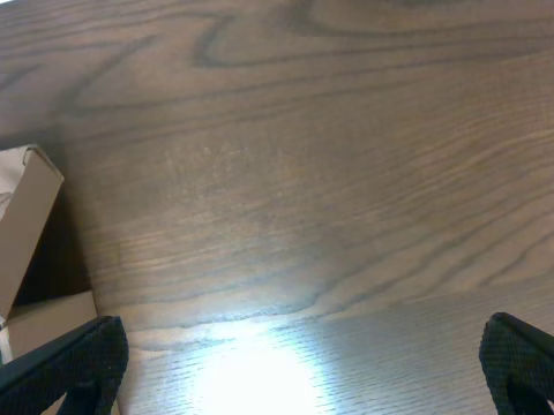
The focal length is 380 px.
Looking from the camera, how much further away is the spot at pixel (252, 353) than the spot at pixel (54, 397)? Roughly is fine. 27 centimetres
Is the separation between the spot at pixel (149, 349) and the camera under 20 centimetres? No
hey which is further back, the spot at pixel (553, 359) or the spot at pixel (260, 55) The spot at pixel (260, 55)
Kindly provide the distance between the spot at pixel (260, 55) and the spot at pixel (252, 353). Roughly is fine. 27 centimetres
Tell me the distance between the camera and the spot at pixel (187, 311). Roughly is fine. 35 centimetres
Tell me the distance from the viewpoint to the spot at pixel (174, 35). Roughly is fine. 35 centimetres
